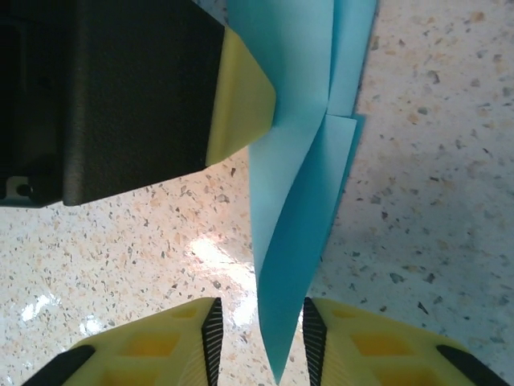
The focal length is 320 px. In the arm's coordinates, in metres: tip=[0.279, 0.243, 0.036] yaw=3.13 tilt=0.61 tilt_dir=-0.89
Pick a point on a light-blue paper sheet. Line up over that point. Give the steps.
Light-blue paper sheet: at (307, 43)
Going straight down, the gripper lands at: (290, 289)
Offset right in the image ≈ 0.008 m
Offset up in the image ≈ 0.089 m
Image right, in the arm's axes = (cos(yaw), sin(yaw)) = (cos(3.13), sin(3.13)) = (-1.000, 0.012)
Image up, in the arm's axes = (-sin(yaw), cos(yaw)) = (-0.012, -1.000)
Move = offset right × image right + offset up × image up = 0.008 × (-1.000, 0.012) + 0.089 × (-0.012, -1.000) = (-0.009, -0.089) m
New position = tip + move = (0.279, 0.243) + (-0.009, -0.089) = (0.270, 0.154) m
Length of the move = √((-0.009)² + (-0.089)²) = 0.089 m
Already lined up (within 0.02 m)? 0.089 ≥ 0.02, so no
